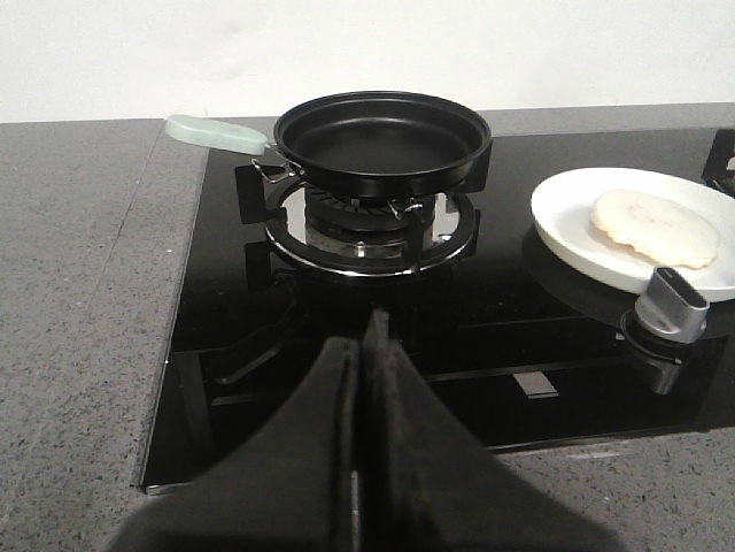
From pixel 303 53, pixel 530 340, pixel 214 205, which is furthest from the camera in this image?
pixel 303 53

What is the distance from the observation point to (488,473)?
0.07m

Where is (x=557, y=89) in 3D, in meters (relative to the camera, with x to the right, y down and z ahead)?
(0.249, -0.212, 0.746)

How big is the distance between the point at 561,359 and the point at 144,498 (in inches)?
9.64

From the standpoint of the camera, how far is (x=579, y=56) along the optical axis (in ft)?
2.38

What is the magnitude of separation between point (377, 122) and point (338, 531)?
1.532 ft

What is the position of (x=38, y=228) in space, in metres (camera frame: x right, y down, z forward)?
(-0.274, -0.018, 0.471)

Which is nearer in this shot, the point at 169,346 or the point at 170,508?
the point at 170,508

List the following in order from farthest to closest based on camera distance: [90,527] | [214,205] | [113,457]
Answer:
[214,205] > [113,457] > [90,527]

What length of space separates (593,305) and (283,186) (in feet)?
0.86

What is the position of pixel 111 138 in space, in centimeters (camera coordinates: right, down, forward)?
(-28.6, -12.5, 63.3)

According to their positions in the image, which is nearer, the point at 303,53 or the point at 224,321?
the point at 224,321

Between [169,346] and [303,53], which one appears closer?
[169,346]

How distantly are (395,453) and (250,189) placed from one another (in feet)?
1.23

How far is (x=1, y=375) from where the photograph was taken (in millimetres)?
333

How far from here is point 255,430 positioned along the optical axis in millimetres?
299

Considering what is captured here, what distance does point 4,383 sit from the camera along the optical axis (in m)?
0.33

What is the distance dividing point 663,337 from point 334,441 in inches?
13.46

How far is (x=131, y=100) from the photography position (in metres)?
0.67

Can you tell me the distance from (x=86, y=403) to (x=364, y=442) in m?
0.27

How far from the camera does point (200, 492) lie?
6.1 cm

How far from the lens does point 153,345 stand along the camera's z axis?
1.174 feet

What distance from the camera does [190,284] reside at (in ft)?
1.33
